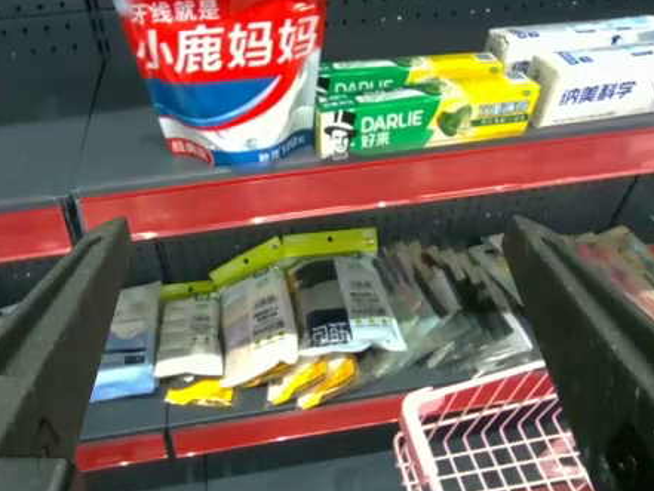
is the spot at <380, 270> behind the spot at <122, 473> depth-wise
No

The spot at <246, 340> is how far from the camera?
0.716 meters

Work out how far the spot at <195, 155> is from the camera's viewpoint.
0.411 meters

I'm wondering how far the spot at <11, 269> is from the spot at <195, 155>.
0.531 meters

Nearer to camera: the spot at <11, 269>, or the spot at <275, 34>?
The spot at <275, 34>

the depth at the spot at <319, 469>?
1.015 meters

I want to know how far the spot at <246, 340> is from the spot at <319, 469>.
0.453 meters

